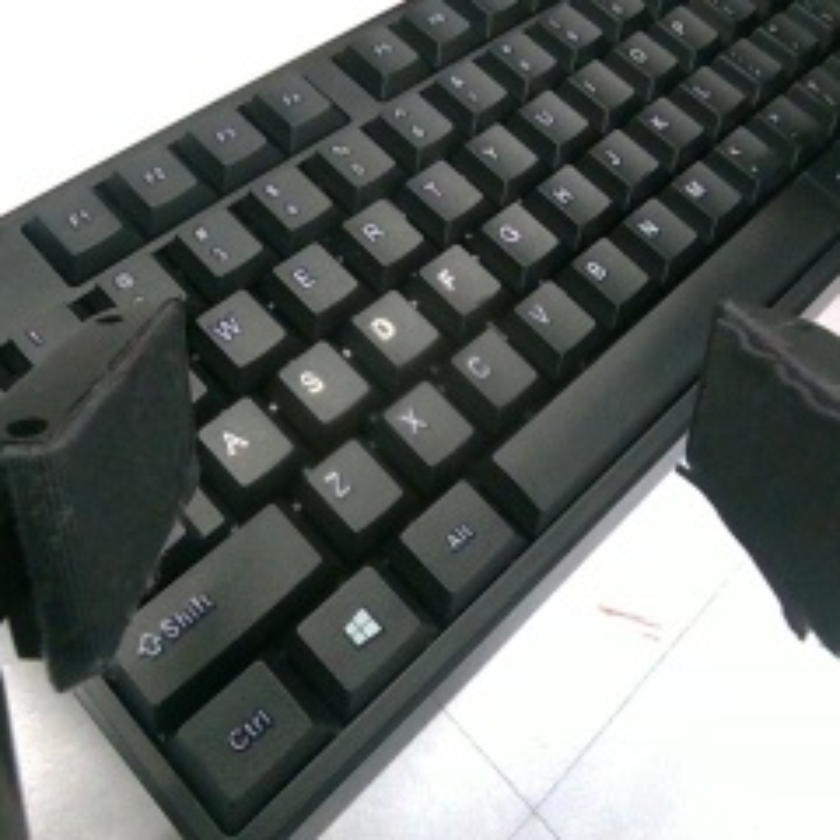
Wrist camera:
1. Would the Ctrl key at [250, 740] make it through a 0.9 cm-wide passage? True or false?
false
2. Which of the keyboard at [449, 225] and the Ctrl key at [250, 740] is the camera farther from?
keyboard
